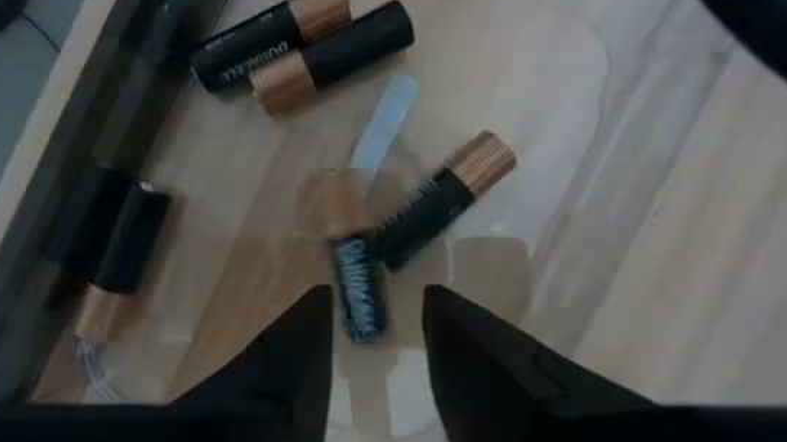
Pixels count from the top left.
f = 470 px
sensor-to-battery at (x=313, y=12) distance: 13.1 cm.
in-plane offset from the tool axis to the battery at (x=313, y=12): 1.5 cm to the left / 6.6 cm up.
